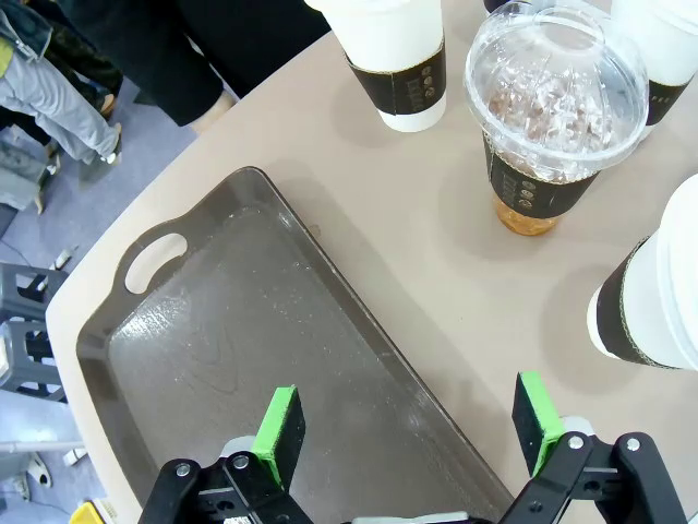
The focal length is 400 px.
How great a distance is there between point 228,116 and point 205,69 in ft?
0.470

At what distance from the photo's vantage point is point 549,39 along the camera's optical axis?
128mm

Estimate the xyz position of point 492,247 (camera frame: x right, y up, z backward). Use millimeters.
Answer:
(109, 15, -285)

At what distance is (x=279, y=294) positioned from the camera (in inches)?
12.88

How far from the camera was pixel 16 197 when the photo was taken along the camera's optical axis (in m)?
1.739

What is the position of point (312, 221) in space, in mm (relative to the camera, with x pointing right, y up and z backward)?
(-31, 40, -335)

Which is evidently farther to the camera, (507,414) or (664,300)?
(507,414)

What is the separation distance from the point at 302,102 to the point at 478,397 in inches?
12.24

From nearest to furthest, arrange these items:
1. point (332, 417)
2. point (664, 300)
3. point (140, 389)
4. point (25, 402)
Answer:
point (664, 300) → point (332, 417) → point (140, 389) → point (25, 402)

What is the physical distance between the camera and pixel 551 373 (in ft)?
0.824

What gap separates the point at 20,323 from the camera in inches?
50.74

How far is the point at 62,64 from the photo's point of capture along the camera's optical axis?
1.569 metres

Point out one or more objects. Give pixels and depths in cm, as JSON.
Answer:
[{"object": "dome-lidded cup", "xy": [551, 109], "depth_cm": 13.7}]

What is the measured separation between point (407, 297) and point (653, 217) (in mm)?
216

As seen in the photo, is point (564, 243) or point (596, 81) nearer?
point (596, 81)

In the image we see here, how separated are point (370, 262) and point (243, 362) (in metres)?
0.136

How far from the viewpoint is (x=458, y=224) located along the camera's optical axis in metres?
0.297

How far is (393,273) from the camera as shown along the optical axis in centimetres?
30.4
